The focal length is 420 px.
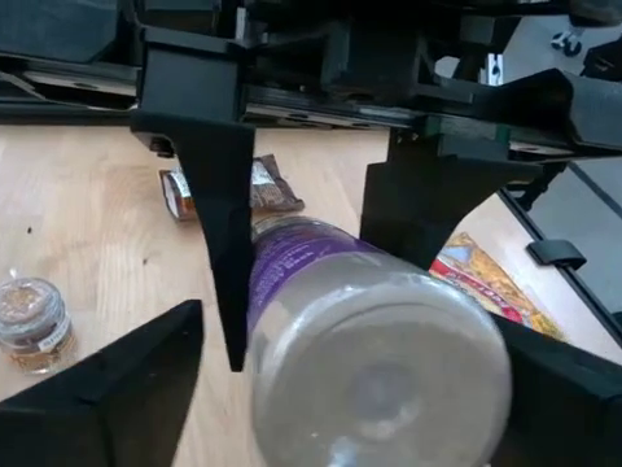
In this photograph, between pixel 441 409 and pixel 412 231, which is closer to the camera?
pixel 441 409

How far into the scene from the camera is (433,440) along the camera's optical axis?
0.075 meters

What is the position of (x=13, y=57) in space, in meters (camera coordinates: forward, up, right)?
(0.082, 0.036, -0.061)

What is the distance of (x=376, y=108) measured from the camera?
0.414ft

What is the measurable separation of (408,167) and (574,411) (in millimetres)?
84

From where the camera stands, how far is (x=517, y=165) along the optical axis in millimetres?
117

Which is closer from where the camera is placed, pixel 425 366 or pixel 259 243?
pixel 425 366

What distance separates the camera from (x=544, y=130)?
127 mm

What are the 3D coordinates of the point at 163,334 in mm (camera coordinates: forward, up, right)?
(81, -20, -29)

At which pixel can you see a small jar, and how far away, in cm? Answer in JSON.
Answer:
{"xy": [25, 318], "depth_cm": 21.7}

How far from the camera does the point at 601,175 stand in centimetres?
232.6

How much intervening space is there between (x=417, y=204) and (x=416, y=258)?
0.054 feet

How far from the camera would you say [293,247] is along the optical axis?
0.104 metres

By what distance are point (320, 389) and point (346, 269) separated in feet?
0.069

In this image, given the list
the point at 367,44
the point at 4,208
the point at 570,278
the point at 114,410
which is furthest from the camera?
the point at 570,278

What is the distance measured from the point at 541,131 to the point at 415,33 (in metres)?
0.054

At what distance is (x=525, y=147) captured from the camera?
0.444 feet

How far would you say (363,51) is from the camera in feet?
0.309
